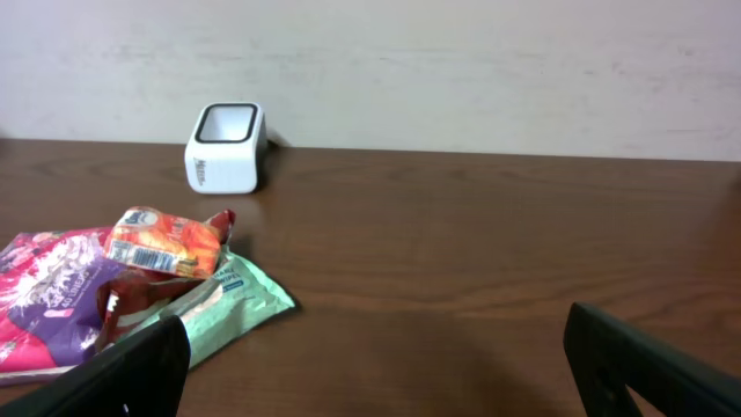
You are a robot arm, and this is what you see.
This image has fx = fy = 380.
**Question:** Where does the barcode at pixel (153, 260) sit, left or right, with respect to the gripper?
**Answer:** left

**Question:** Tell me if the green packet at pixel (237, 299) is further right than the fingers. Answer yes or no.
**Answer:** no

**Question:** Can you tell how far the green packet at pixel (237, 299) is from the camera? Roughly is fine.
**Answer:** 11 in

**Question:** The barcode at pixel (153, 260): still ahead of the fingertips after they advance 8.2 in in the direction they face? Answer yes or no.
**Answer:** no

